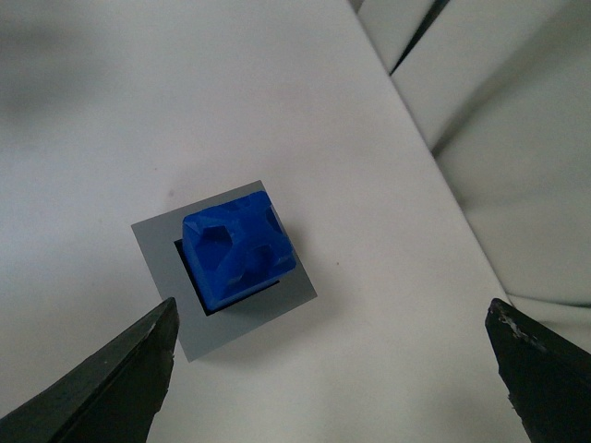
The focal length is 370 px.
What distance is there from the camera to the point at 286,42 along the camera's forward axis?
434 mm

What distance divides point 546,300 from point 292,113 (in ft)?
1.044

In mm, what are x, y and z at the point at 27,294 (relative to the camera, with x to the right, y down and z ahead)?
(-197, 51, 267)

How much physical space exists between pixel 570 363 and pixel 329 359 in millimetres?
262

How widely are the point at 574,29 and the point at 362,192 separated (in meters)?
0.211

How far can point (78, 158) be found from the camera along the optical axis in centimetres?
31.2

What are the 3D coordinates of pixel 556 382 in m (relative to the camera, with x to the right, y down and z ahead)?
(0.055, 0.033, 0.076)

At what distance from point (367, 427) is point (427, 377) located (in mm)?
75

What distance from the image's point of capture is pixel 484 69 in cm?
32.1

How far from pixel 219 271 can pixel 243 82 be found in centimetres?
27.9

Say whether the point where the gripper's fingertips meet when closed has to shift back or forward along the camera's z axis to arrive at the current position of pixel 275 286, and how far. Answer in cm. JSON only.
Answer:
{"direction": "forward", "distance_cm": 14.3}

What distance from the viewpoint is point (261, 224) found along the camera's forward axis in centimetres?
17.2

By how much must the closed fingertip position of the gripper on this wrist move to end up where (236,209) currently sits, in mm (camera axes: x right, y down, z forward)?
(-36, -30, 75)

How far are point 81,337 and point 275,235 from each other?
0.190 m

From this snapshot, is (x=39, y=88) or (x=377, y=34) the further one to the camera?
(x=377, y=34)

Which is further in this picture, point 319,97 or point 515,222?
point 319,97

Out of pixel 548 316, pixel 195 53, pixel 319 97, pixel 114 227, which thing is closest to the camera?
pixel 114 227

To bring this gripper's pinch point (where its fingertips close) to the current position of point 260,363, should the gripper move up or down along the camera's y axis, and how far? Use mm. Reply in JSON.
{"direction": "down", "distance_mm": 90}

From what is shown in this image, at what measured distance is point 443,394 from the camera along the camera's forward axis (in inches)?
13.33

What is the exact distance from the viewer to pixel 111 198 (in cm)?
30.9

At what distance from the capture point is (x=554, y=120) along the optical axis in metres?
0.298

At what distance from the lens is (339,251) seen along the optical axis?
1.175 ft

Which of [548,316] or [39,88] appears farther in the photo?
[548,316]

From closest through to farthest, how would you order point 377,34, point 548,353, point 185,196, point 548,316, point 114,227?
1. point 548,353
2. point 114,227
3. point 185,196
4. point 548,316
5. point 377,34

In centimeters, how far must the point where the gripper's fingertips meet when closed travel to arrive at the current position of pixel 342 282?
25.2

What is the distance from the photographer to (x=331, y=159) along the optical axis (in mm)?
394

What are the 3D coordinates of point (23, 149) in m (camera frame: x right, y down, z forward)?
(-0.225, -0.064, 0.301)
